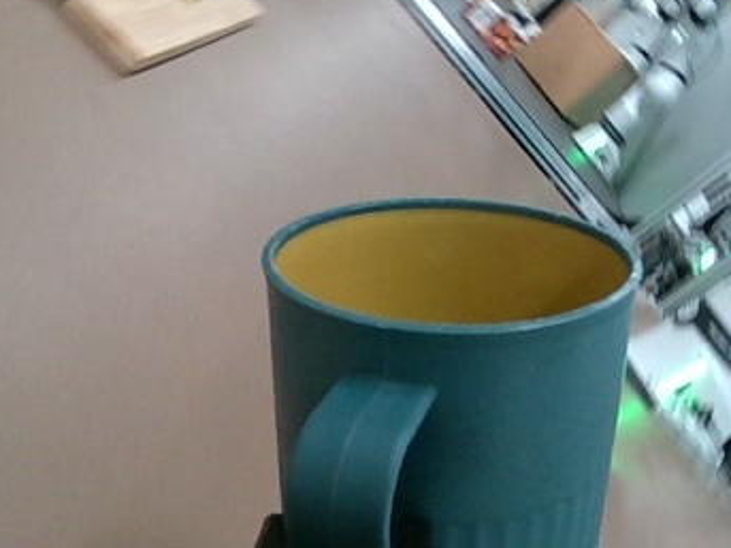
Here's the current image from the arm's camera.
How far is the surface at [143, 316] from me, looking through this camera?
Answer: The surface at [143, 316] sits about 411mm away.
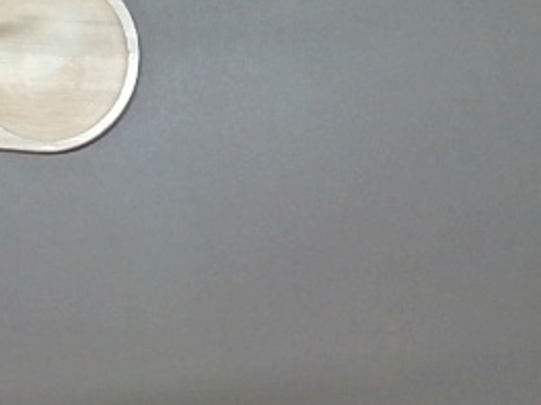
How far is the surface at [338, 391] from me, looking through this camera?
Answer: The surface at [338, 391] sits about 615mm away.
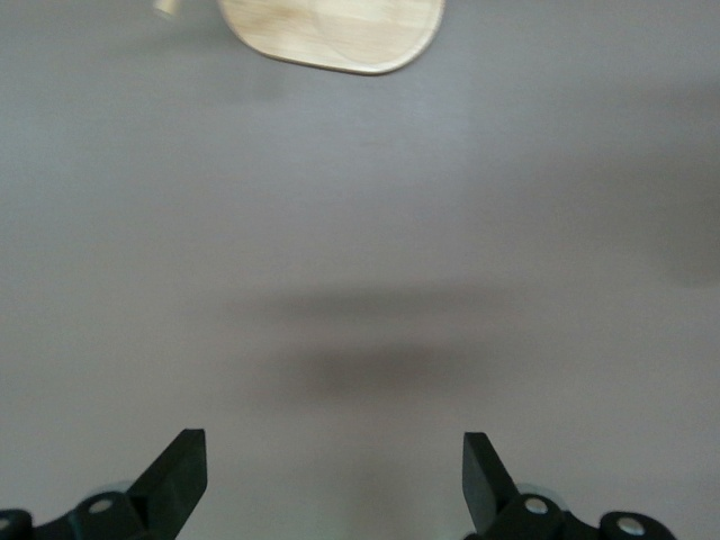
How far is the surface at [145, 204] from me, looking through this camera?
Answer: The surface at [145, 204] sits about 475mm away.
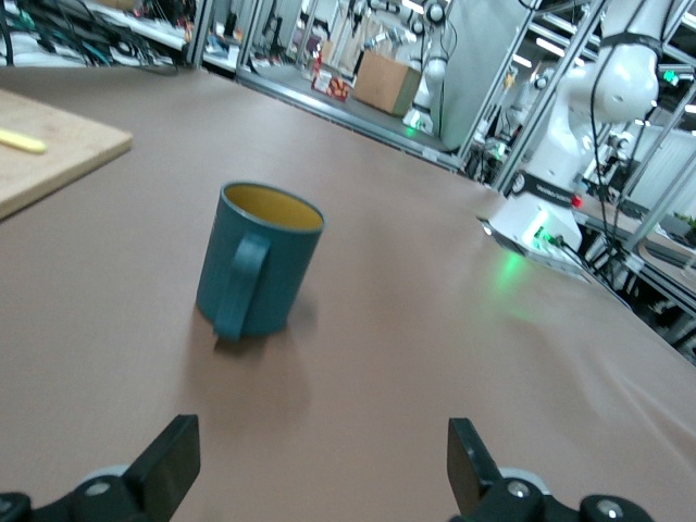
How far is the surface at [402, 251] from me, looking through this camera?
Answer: The surface at [402, 251] sits about 622mm away.
